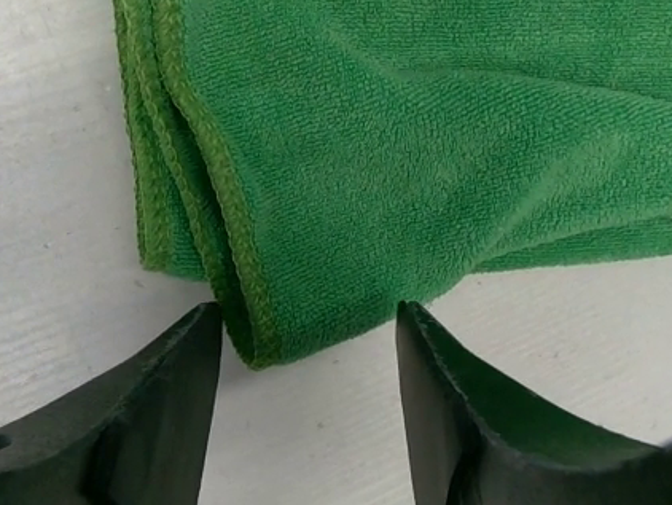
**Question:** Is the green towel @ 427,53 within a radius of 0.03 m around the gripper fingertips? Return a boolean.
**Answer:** false

